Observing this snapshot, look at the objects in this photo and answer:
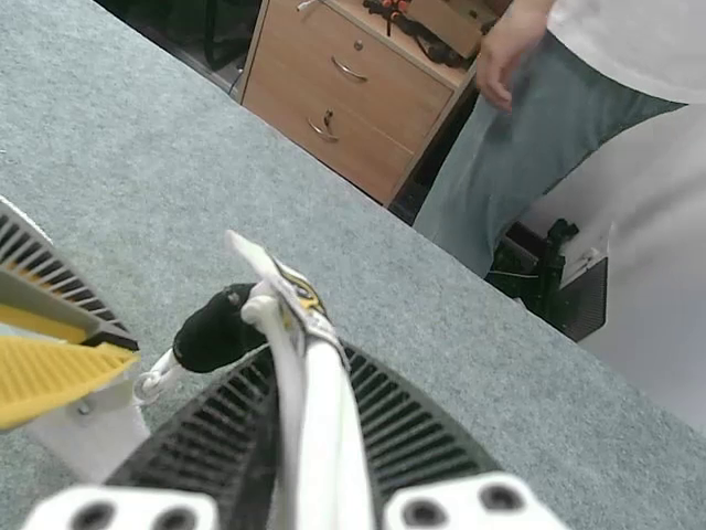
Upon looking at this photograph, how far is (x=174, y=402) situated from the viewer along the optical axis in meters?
0.348

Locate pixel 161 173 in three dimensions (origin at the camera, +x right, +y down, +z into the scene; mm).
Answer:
(-169, -78, 458)

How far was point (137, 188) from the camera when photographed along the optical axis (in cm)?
43.9

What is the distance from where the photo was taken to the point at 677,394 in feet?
2.803

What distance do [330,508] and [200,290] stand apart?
0.346 meters

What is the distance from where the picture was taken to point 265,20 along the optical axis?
1.263 m

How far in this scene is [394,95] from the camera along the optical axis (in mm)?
1263

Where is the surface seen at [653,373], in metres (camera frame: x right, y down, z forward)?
(0.570, 0.212, 0.937)

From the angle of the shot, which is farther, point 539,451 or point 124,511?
point 539,451

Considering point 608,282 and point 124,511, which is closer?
point 124,511

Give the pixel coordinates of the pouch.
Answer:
(288, 298)

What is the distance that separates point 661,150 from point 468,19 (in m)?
0.707

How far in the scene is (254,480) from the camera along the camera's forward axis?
0.284 ft

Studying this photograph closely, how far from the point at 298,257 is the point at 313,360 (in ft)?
1.177

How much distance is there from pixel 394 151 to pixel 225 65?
0.599 meters

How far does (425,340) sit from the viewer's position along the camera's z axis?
0.461 meters

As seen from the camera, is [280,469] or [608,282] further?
[608,282]

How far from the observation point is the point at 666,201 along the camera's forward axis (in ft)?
4.342
